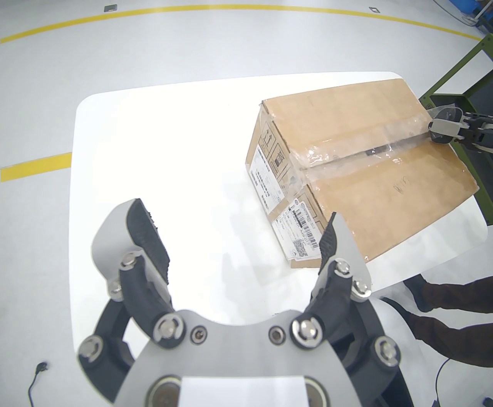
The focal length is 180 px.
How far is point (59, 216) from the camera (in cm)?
90.0
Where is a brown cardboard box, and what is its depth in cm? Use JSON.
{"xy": [351, 150], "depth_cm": 23.5}
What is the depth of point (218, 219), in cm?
36.7
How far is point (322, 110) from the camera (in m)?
0.267
